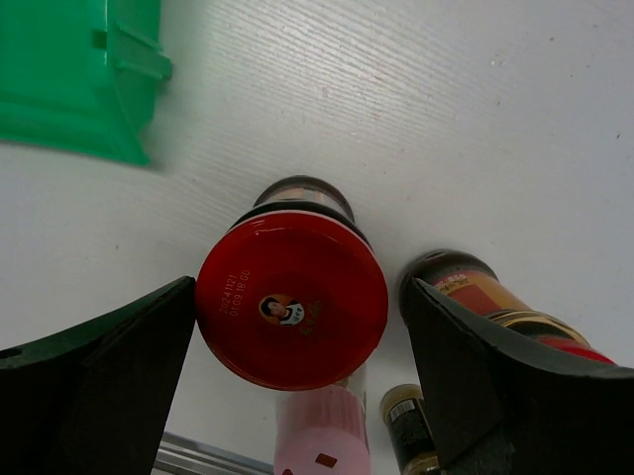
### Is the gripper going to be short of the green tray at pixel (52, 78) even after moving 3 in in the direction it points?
Yes.

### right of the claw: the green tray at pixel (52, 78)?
No.

